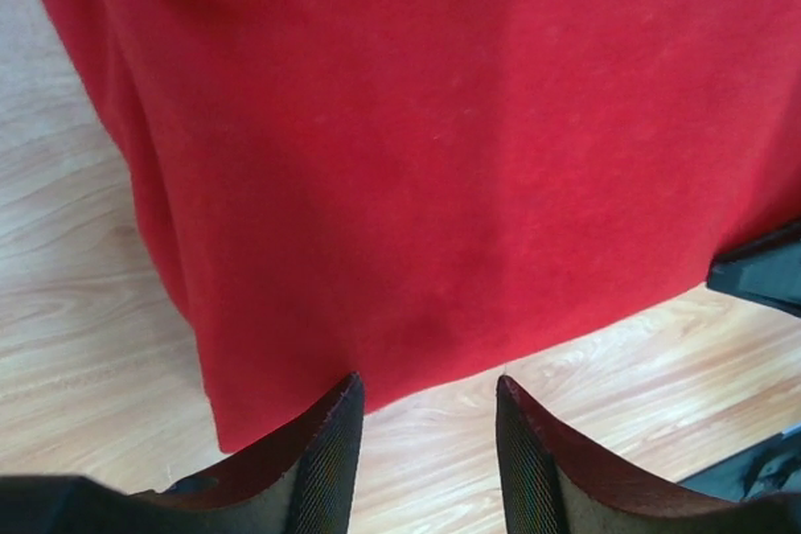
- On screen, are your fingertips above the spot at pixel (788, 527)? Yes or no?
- Yes.
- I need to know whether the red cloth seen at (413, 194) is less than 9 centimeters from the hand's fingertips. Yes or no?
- Yes.
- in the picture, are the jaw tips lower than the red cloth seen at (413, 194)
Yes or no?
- Yes.
